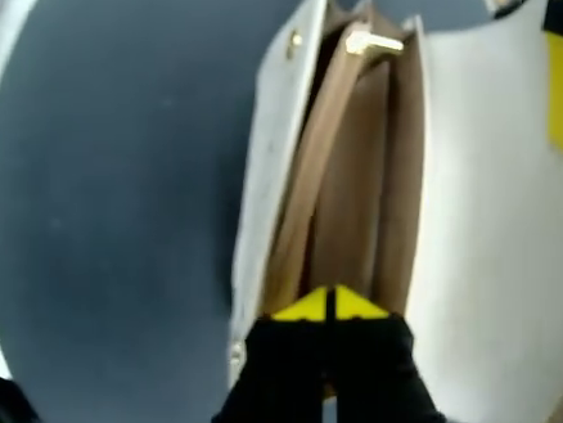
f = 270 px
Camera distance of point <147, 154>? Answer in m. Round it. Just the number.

0.18

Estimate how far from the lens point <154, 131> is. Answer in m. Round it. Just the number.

0.18

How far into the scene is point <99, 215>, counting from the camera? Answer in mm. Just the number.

173

